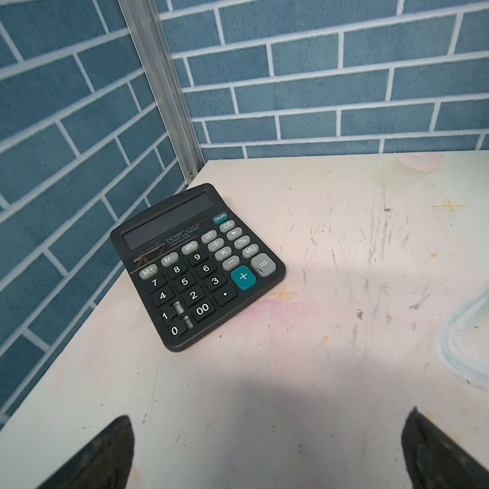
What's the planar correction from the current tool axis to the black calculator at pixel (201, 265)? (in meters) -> left: 0.057 meters; down: 0.026 meters
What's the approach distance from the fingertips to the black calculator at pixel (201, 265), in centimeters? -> approximately 16.7 centimeters
